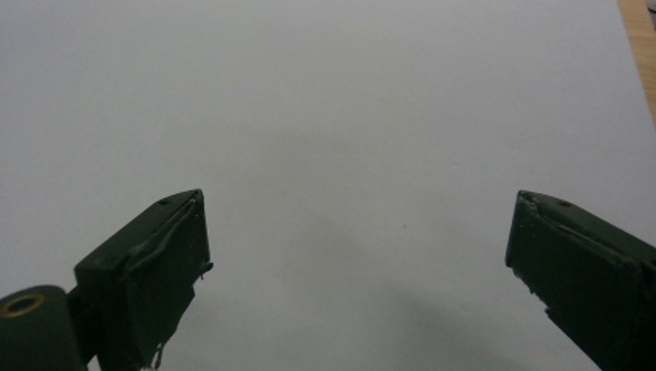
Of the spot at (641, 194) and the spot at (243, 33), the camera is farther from the spot at (243, 33).
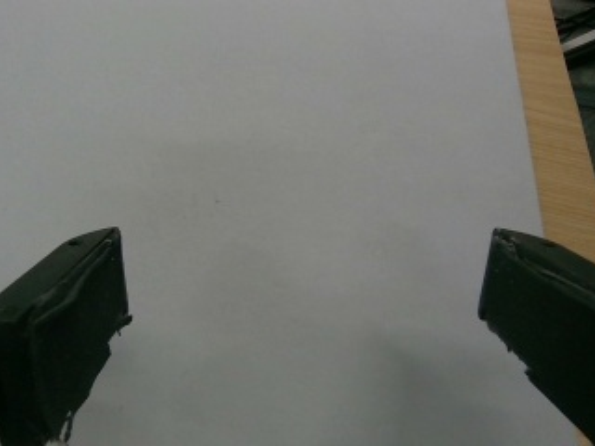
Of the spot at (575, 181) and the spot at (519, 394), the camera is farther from the spot at (575, 181).
